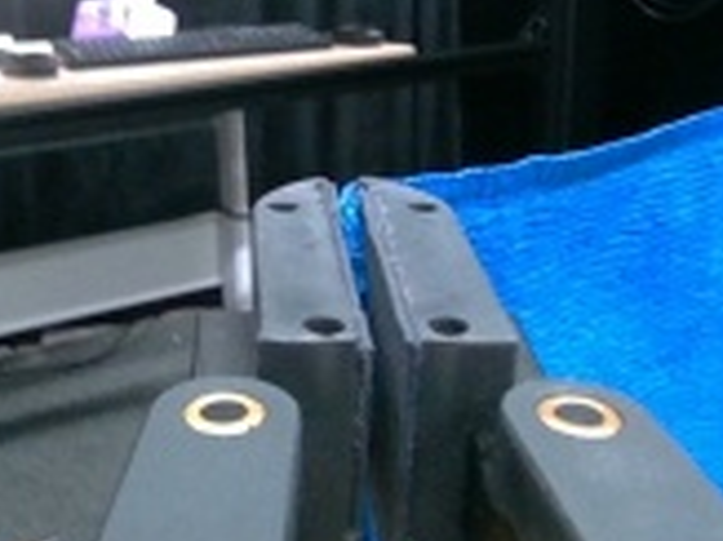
Find the depth of the keyboard at 219,46.
147 cm

Which one is more distant from the lens: the point at 59,2 or the point at 596,64?
The point at 59,2

Estimate, in the real 3D scene, the distance from the point at 383,170 to the keyboard at 219,46.
118 cm

How far is the point at 383,170 from me, looking through this camera?
261 cm

